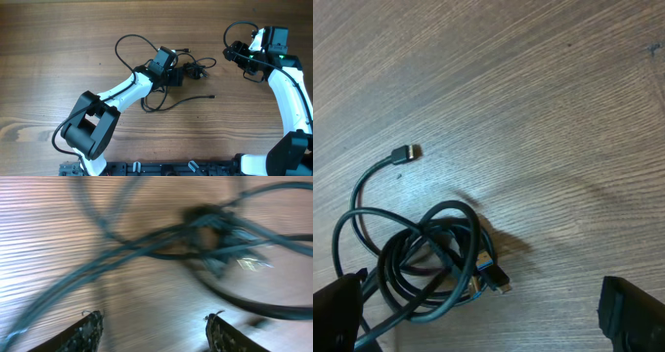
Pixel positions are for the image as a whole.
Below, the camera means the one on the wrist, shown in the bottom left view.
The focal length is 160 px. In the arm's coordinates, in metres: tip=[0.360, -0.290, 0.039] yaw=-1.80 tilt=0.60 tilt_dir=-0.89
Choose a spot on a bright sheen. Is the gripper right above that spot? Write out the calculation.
Bright sheen: at (29, 249)
Where the gripper would land: (133, 302)
Error right in the picture ≈ -0.076 m
Error up in the picture ≈ 0.044 m
Picture right, in the arm's axes = (cos(yaw), sin(yaw)) = (cos(-1.80), sin(-1.80)) = (-0.227, -0.974)
Picture up, in the arm's axes = (-sin(yaw), cos(yaw)) = (0.974, -0.227)
Move = error right × picture right + error up × picture up = -0.076 × (-0.227, -0.974) + 0.044 × (0.974, -0.227) = (0.060, 0.064) m
New position = tip + move = (0.360, -0.290) + (0.060, 0.064) = (0.420, -0.226) m
Length of the move = √(0.060² + 0.064²) = 0.088 m
Lined up (within 0.02 m)? 0.088 ≥ 0.02, so no
